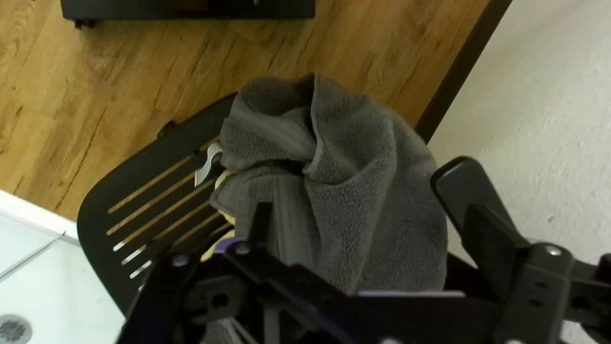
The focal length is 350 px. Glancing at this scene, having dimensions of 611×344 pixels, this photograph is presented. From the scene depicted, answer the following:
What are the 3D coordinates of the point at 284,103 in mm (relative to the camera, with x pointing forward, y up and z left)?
(499, 101, 31)

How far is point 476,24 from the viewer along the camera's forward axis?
3.233ft

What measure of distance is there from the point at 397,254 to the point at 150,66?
2.795 ft

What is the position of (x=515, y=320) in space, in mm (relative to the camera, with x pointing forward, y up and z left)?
(76, -32, -45)

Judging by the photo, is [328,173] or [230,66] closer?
[328,173]

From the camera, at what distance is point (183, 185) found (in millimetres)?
546

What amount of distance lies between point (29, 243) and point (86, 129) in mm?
352

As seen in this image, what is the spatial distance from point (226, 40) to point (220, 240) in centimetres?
62.5

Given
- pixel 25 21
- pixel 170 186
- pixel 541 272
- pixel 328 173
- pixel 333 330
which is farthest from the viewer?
pixel 25 21

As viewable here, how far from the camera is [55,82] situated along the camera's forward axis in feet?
3.039

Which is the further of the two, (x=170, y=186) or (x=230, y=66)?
(x=230, y=66)

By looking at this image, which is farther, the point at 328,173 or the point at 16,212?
the point at 16,212

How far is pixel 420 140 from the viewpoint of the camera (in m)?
0.444

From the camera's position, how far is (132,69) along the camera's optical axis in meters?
0.946

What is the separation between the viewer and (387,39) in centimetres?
100.8

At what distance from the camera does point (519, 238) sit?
128 millimetres

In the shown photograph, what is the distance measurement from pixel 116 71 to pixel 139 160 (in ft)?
1.790

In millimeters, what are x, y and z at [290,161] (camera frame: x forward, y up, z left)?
(447, 16, 20)

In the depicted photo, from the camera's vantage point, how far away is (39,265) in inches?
38.92

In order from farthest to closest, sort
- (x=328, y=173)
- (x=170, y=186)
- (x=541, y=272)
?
(x=170, y=186)
(x=328, y=173)
(x=541, y=272)

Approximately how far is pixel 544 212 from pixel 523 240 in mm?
445

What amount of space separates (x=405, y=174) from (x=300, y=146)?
0.440 feet

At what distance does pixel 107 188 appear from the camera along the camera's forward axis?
1.739 ft
